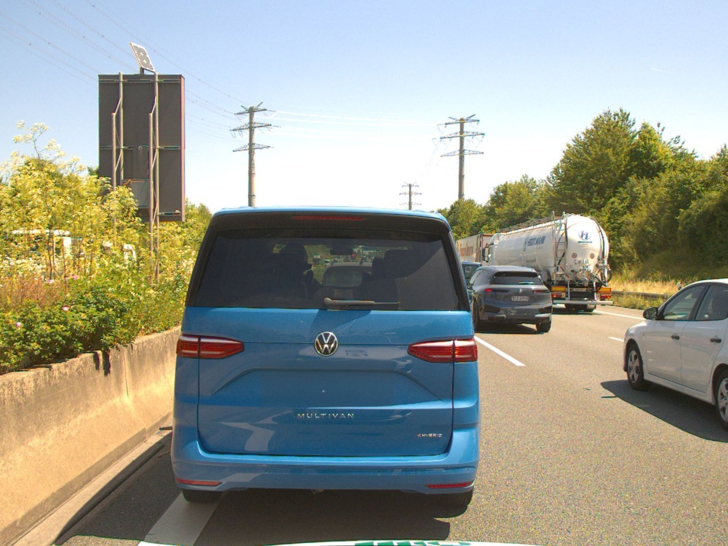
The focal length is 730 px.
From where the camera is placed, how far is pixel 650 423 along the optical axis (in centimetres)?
745

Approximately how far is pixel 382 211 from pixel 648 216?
2106 inches

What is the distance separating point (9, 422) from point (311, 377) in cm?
194

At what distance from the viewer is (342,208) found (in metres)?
4.80

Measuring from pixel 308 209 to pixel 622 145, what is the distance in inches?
2609

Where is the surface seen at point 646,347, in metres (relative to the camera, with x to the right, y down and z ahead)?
(3.69, 0.93, 9.57)

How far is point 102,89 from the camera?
11.0 metres

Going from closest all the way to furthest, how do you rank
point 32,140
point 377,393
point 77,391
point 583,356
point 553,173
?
point 377,393 → point 77,391 → point 32,140 → point 583,356 → point 553,173

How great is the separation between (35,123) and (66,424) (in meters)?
2.30

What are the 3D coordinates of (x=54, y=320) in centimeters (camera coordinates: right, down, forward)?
(-228, 33, 543)

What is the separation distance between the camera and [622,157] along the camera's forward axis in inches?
2470

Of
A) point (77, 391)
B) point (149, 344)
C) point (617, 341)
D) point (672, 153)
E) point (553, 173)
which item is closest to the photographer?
point (77, 391)

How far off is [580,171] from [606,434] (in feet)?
207

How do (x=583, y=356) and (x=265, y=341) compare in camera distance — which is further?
(x=583, y=356)

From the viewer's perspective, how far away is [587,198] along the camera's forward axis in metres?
65.1

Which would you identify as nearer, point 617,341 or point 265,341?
point 265,341

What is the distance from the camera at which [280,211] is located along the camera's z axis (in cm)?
407

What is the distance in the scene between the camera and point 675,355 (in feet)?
28.4

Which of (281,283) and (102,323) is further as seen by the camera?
(102,323)

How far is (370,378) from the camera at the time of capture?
411 cm

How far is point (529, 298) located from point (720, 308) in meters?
10.6

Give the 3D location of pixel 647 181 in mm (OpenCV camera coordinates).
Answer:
(23369, -7208, 60294)

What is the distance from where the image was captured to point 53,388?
519cm
